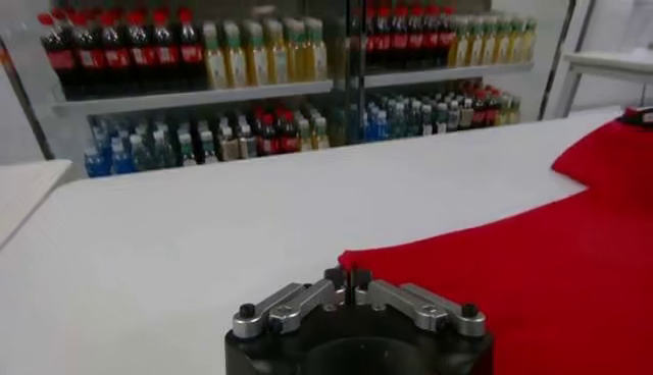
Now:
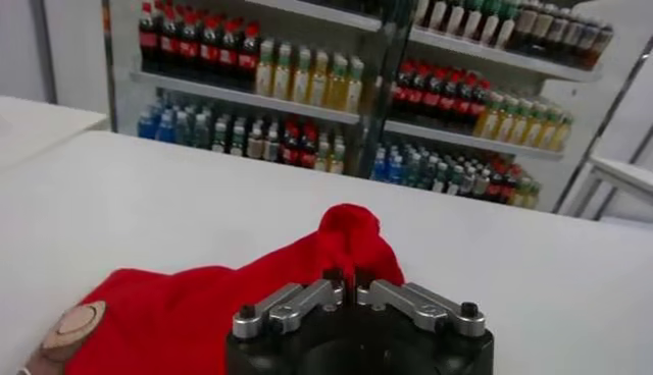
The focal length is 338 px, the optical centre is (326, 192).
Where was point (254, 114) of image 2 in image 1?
[215, 114]
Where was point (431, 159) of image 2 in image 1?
[413, 105]
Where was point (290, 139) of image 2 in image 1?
[266, 128]
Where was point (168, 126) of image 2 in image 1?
[123, 157]
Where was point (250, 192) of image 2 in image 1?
[326, 194]
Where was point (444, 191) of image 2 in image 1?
[434, 132]
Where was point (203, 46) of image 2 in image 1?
[135, 49]
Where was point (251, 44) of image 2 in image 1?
[191, 32]
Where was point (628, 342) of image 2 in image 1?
out of view
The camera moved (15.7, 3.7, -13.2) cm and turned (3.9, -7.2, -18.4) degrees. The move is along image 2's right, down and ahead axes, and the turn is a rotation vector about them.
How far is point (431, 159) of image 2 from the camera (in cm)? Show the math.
Match in image 1: (413, 105)
Lens distortion: small
Without the rotation = (413, 105) rotated by (-3.9, 7.2, 18.4) degrees = (479, 165)
Parallax in x = 479 - 431 = 48 px
Pixels from centre = 479 - 326 = 153 px
Depth = (focal length · move right - pixels from centre · move ahead) / parallax = (338 · 15.7 - 153 · (-13.2)) / 48 = (5306.6 - (-2019.6)) / 48 = 7326.2 / 48 = 152.6 cm
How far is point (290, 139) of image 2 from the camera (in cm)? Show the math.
Match in image 1: (266, 128)
Lens distortion: small
Without the rotation = (266, 128) rotated by (-3.9, 7.2, 18.4) degrees = (328, 143)
Parallax in x = 328 - 290 = 38 px
Pixels from centre = 328 - 326 = 2 px
Depth = (focal length · move right - pixels from centre · move ahead) / parallax = (338 · 15.7 - 2 · (-13.2)) / 38 = (5306.6 - (-26.4)) / 38 = 5333 / 38 = 140.3 cm
